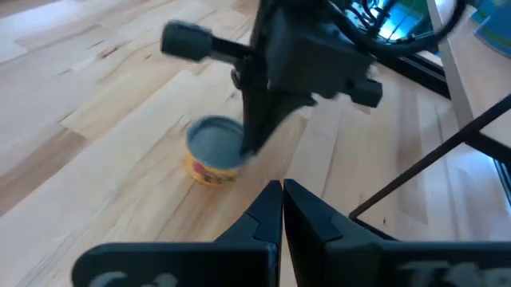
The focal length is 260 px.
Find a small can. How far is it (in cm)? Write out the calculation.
Pixel: (213, 151)
Edges: (209, 116), (220, 186)
Apparent size = √((220 - 209)² + (186 - 116)²) = 71 px
True size ≈ 6.9 cm
Depth = focal length × true size / apparent size = 260 × 6.9 / 71 = 25.3 cm
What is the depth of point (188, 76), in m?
0.332
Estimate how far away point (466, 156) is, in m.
0.416
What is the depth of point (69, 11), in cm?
33.7
